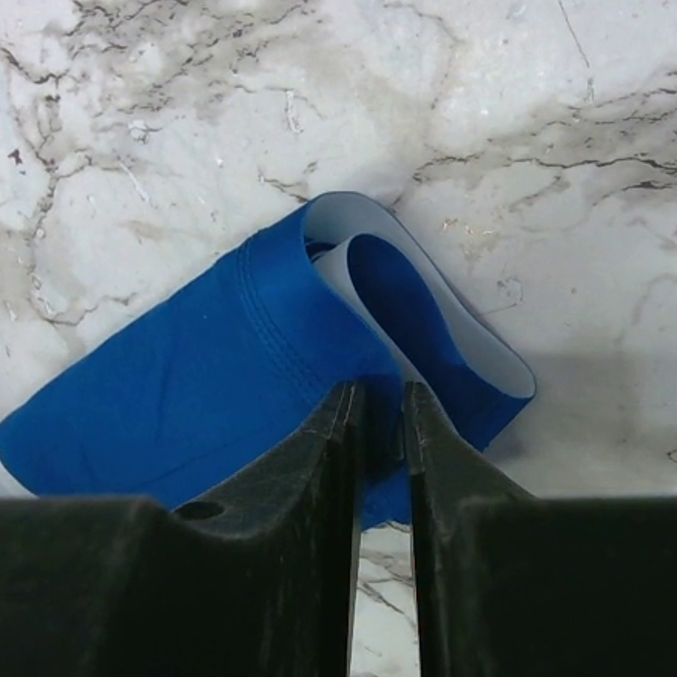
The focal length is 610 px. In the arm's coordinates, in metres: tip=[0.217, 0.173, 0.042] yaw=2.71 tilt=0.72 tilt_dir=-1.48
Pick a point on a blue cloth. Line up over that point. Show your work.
Blue cloth: pixel (204, 383)
Where the gripper would land: (385, 398)
Offset right in the picture ≈ -0.060 m
Offset up in the picture ≈ -0.006 m, ignoring height (the point only appears above the landing spot because of the viewpoint)
Picture right, in the arm's axes = (cos(yaw), sin(yaw)) = (cos(2.71), sin(2.71)) = (-0.908, 0.418)
Picture up, in the arm's axes = (-sin(yaw), cos(yaw)) = (-0.418, -0.908)
Move = offset right × picture right + offset up × picture up = -0.060 × (-0.908, 0.418) + (-0.006) × (-0.418, -0.908) = (0.057, -0.020) m
New position = tip + move = (0.217, 0.173) + (0.057, -0.020) = (0.274, 0.153) m
Distance to move = √(0.057² + (-0.020)²) = 0.060 m
Lined up to begin with (within 0.02 m)? 0.060 ≥ 0.02, so no
